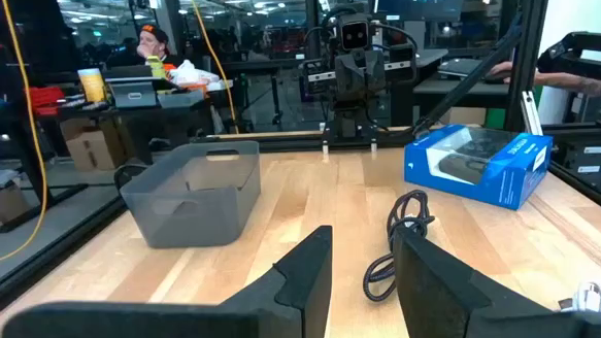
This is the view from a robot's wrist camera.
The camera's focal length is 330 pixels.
Straight-line range from the fingertips to the translucent grey bin @ (191, 196): 33 cm.
